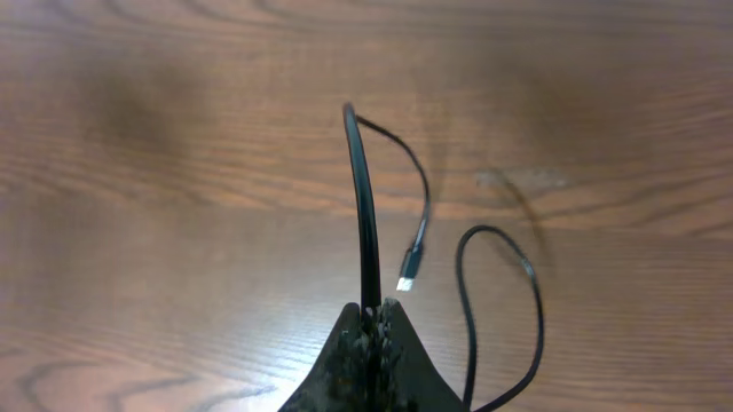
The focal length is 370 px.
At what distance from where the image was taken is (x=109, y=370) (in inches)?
15.67

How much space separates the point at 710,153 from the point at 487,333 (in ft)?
0.850

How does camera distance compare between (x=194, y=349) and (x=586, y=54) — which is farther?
(x=194, y=349)

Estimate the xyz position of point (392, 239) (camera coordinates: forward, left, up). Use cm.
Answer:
(36.8, -2.9, -3.5)

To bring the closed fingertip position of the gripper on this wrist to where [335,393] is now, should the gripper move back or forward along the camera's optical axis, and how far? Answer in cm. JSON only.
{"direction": "back", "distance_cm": 3.9}

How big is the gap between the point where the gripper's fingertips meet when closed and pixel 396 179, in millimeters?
290

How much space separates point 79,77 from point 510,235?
0.536 meters

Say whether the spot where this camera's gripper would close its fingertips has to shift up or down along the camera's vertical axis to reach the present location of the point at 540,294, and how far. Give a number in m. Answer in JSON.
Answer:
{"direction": "down", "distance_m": 0.049}

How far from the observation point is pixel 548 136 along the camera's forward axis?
0.358 m

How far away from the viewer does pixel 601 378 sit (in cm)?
32.3

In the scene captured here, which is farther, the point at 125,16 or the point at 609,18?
the point at 125,16

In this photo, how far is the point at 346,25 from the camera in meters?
0.408

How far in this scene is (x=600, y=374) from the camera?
0.324 m

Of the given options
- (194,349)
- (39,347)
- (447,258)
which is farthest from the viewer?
(39,347)

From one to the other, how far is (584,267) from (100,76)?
22.79 inches

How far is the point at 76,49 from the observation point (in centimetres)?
46.3

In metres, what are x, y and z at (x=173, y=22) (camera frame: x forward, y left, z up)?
(0.445, 0.229, 0.220)

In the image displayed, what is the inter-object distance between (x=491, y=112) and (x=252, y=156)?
0.834 feet

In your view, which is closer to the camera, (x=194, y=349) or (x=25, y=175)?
(x=194, y=349)

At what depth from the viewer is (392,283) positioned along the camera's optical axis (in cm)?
36.1

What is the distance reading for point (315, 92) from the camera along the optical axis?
0.403 meters

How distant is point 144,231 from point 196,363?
0.155 meters

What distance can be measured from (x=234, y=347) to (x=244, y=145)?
0.213m

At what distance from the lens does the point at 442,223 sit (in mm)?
363

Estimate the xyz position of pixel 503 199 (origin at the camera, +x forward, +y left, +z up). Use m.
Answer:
(0.357, -0.135, 0.004)

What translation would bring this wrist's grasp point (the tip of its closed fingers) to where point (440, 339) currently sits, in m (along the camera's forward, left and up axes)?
(0.254, -0.073, -0.092)

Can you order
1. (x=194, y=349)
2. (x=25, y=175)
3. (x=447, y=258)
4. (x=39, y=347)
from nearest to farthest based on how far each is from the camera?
1. (x=447, y=258)
2. (x=194, y=349)
3. (x=39, y=347)
4. (x=25, y=175)
